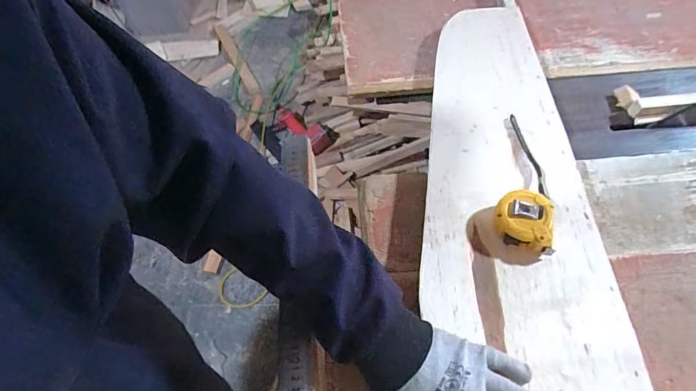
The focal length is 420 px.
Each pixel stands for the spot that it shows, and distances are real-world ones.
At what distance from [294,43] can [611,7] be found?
1598 millimetres

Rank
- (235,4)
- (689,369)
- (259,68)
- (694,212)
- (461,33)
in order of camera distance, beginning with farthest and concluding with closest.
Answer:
1. (235,4)
2. (259,68)
3. (461,33)
4. (694,212)
5. (689,369)

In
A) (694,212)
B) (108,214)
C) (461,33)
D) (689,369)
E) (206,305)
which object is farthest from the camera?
(206,305)

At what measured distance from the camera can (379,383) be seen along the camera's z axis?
1.328 feet

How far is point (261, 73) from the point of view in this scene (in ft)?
6.619

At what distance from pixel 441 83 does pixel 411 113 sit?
74.0 centimetres

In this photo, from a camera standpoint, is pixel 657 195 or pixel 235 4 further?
pixel 235 4

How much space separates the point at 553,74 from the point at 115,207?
0.677 metres

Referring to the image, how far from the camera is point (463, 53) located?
0.682m

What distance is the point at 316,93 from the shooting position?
174.5cm

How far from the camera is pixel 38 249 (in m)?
0.221

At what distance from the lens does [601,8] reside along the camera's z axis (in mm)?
766

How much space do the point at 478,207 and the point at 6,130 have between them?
18.38 inches

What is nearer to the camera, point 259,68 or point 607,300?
point 607,300

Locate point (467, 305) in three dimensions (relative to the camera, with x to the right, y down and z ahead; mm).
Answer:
(133, 122, 473)

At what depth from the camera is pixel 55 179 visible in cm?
22.0

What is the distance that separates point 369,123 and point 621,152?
1051mm

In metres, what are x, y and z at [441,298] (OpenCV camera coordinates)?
(0.106, 0.116, 0.479)

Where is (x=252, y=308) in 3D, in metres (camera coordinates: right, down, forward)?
(-0.308, 0.363, 1.363)

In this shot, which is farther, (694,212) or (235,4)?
(235,4)

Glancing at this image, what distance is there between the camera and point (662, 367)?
459mm

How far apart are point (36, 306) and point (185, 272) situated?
130.9 cm

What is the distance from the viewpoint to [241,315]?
1366 mm
